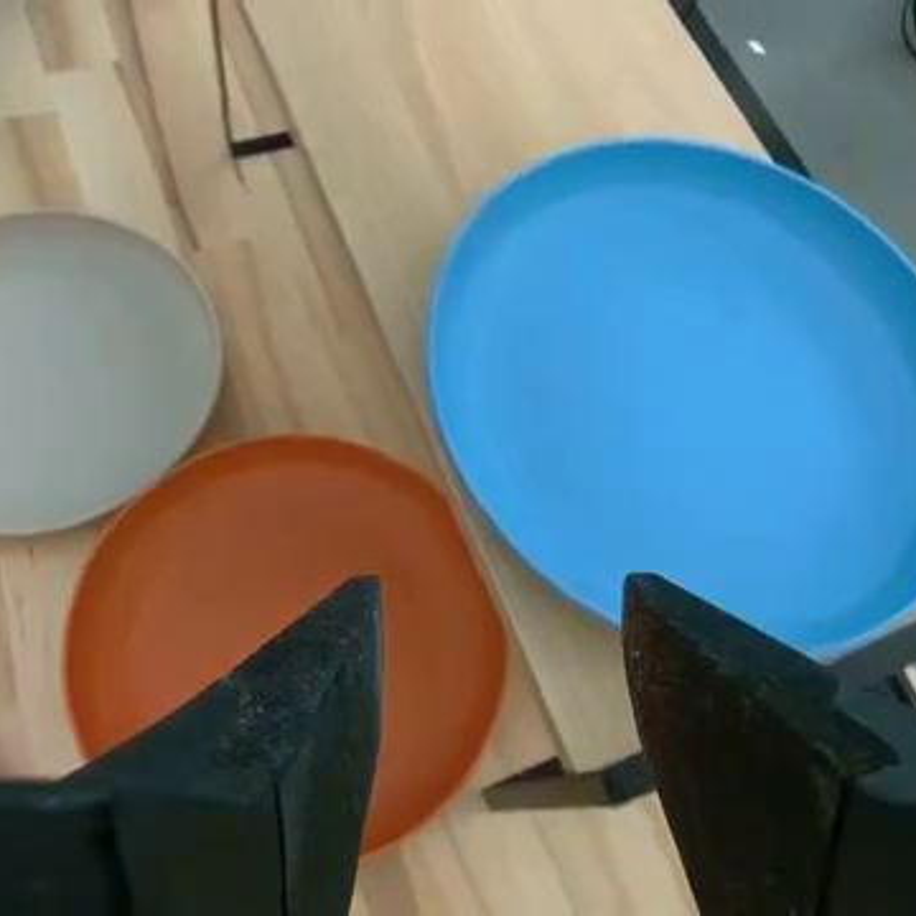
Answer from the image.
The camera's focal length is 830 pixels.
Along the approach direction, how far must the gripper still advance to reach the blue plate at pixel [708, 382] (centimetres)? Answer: Approx. 19.0 cm.
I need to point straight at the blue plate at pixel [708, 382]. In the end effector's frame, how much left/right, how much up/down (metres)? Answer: 0.084 m right, 0.021 m down.
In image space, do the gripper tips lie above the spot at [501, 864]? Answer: Yes.
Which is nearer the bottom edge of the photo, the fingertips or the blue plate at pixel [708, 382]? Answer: The fingertips.
